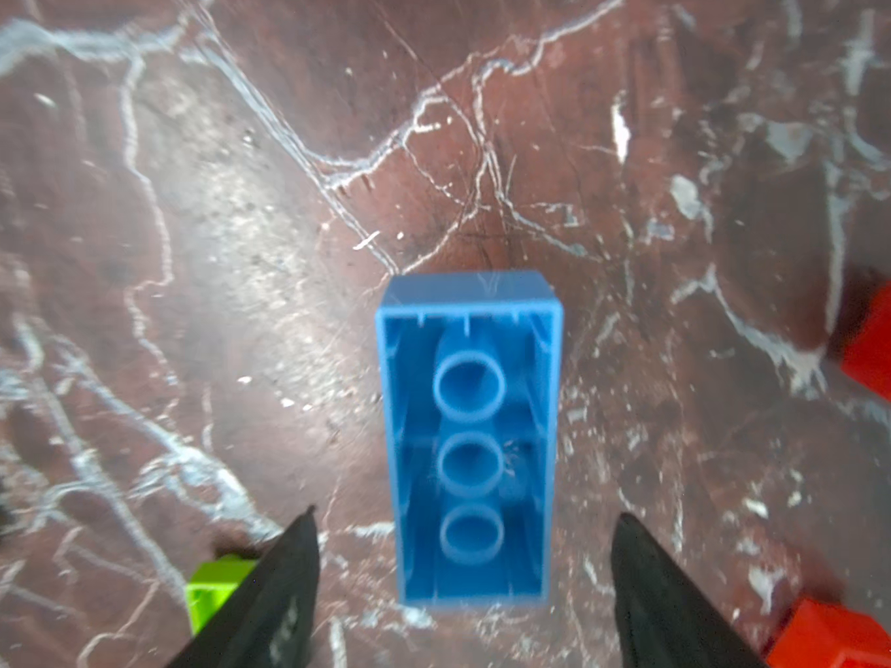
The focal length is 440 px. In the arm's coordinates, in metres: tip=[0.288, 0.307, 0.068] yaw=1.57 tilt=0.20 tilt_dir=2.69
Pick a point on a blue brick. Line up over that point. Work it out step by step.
Blue brick: at (470, 436)
Spot straight below the gripper: (466, 534)
Offset right in the image ≈ 0.000 m
Offset up in the image ≈ 0.026 m
Image right, in the arm's axes = (cos(yaw), sin(yaw)) = (cos(1.57), sin(1.57)) = (0.001, 1.000)
Image up, in the arm's axes = (-sin(yaw), cos(yaw)) = (-1.000, 0.001)
Move = offset right * image right + offset up * image up = 0.000 * (0.001, 1.000) + 0.026 * (-1.000, 0.001) = (-0.026, 0.000) m
New position = tip + move = (0.288, 0.307) + (-0.026, 0.000) = (0.262, 0.307) m
Length of the move = sqrt((-0.026)^2 + 0.000^2) = 0.026 m
Lined up to begin with (within 0.02 m)? 0.026 >= 0.02, so no
